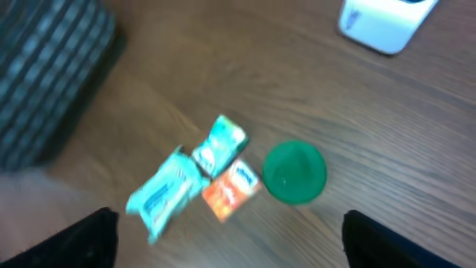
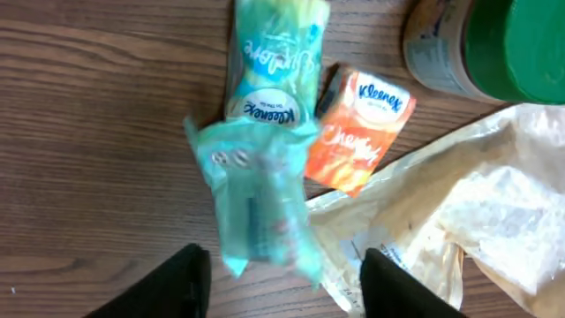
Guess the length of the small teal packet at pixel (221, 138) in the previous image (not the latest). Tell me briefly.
Around 7.9 cm, longest side.
